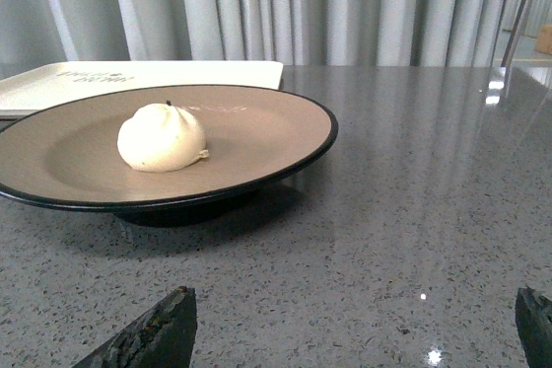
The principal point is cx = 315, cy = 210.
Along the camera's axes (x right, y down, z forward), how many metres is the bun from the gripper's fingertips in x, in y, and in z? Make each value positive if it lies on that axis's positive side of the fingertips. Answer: (-0.105, -0.069, 0.148)
